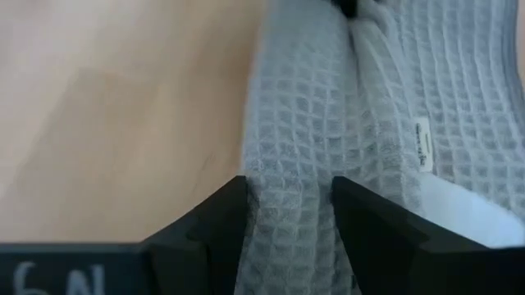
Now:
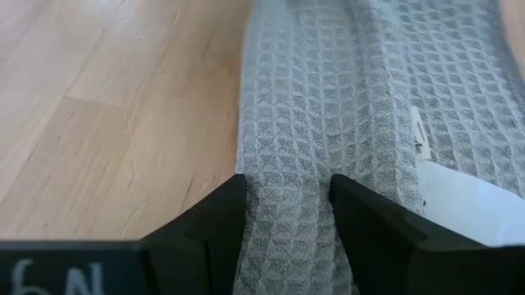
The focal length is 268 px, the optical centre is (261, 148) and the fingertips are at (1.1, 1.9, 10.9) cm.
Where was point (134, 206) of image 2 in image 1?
[142, 201]
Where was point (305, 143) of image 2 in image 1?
[306, 148]
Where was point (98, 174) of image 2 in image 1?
[106, 169]
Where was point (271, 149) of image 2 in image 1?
[272, 153]
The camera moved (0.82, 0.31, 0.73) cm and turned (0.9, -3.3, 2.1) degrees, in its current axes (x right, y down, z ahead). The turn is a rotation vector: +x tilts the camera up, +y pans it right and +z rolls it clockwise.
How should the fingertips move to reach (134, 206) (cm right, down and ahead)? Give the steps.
In image 1: (142, 201)
Lens distortion: small
Without the rotation = (142, 201) rotated by (-0.9, 3.3, -2.1) degrees = (162, 208)
Shift in x = 162 - 134 = 28 px
Pixels from centre = 162 - 261 = -99 px
Depth = (focal length * move right - pixels from centre * move ahead) / shift = (268 * 0.82 - (-99) * 0.73) / 28 = (219.76 - (-72.27)) / 28 = 292.03 / 28 = 10.4 cm
Right of the camera = (x - centre x) * depth / focal length = (134 - 261) * 10.4 / 268 = -4.9 cm
Down from the camera = (y - centre y) * depth / focal length = (206 - 148) * 10.4 / 268 = 2.3 cm
Offset = (right, down, depth) - fingertips = (-4.9, 2.3, 10.4) - (1.1, 1.9, 10.9) = (-6.0, 0.4, -0.5) cm
Between the fingers? no
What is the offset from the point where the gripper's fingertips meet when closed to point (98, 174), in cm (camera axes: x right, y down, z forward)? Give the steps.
In image 1: (106, 169)
Lens distortion: small
Without the rotation = (106, 169) rotated by (-0.9, 3.3, -2.1) degrees = (127, 178)
Shift in x = 127 - 98 = 29 px
Pixels from centre = 127 - 261 = -134 px
Depth = (focal length * move right - pixels from centre * move ahead) / shift = (268 * 0.82 - (-134) * 0.73) / 29 = (219.76 - (-97.82)) / 29 = 317.58 / 29 = 11.0 cm
Right of the camera = (x - centre x) * depth / focal length = (98 - 261) * 11.0 / 268 = -6.7 cm
Down from the camera = (y - centre y) * depth / focal length = (174 - 148) * 11.0 / 268 = 1.1 cm
Offset = (right, down, depth) - fingertips = (-6.7, 1.1, 11.0) - (1.1, 1.9, 10.9) = (-7.8, -0.8, 0.1) cm
Between the fingers? no
